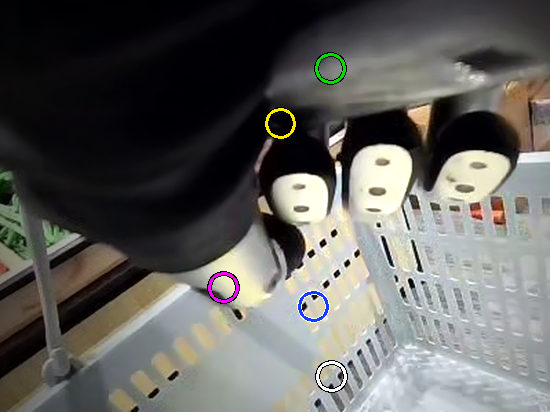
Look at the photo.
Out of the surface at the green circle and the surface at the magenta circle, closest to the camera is the surface at the green circle.
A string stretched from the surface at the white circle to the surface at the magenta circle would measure 25.9 cm.
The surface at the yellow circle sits 8.2 cm from the camera.
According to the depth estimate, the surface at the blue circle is 30.1 cm from the camera.
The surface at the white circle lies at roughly 31.8 cm from the camera.
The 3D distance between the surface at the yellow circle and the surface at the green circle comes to 1.8 cm.
